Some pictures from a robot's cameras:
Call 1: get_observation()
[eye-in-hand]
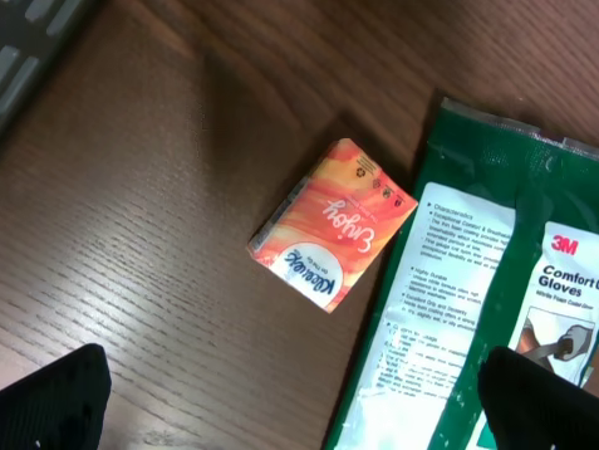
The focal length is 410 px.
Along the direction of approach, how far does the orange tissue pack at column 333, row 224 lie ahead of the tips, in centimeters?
11.1

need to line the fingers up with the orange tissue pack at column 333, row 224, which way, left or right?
right

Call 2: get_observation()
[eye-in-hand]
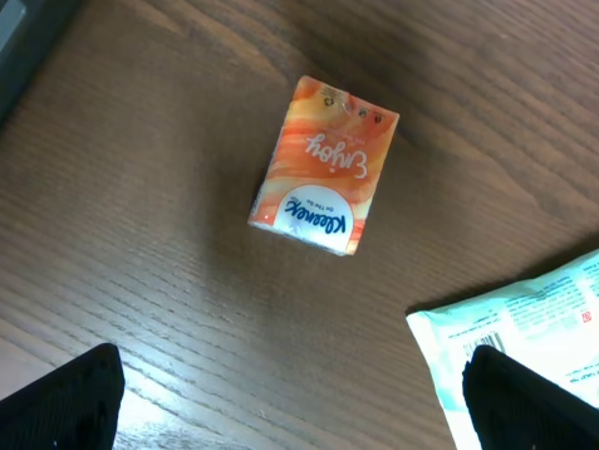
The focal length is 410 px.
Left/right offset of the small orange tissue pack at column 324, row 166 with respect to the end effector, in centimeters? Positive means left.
-1.7

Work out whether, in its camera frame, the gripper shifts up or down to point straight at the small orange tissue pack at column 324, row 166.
up

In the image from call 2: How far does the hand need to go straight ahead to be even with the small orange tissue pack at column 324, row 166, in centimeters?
11.4

